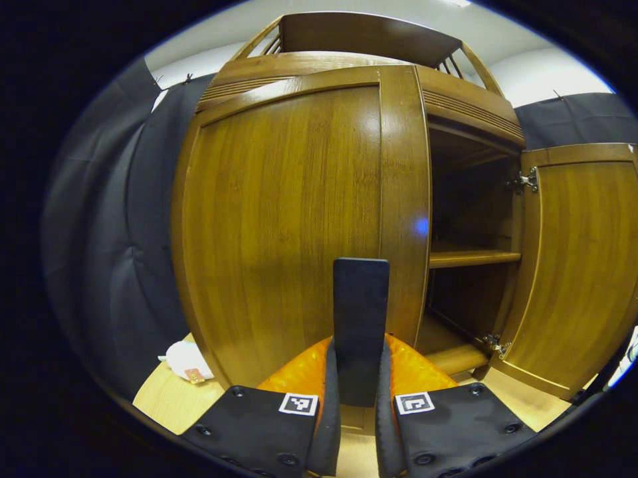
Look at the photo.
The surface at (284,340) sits 8 inches from the camera.
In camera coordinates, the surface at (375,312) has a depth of 4 inches.
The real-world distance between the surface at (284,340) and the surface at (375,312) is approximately 5 inches.
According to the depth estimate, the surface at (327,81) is 6 inches from the camera.
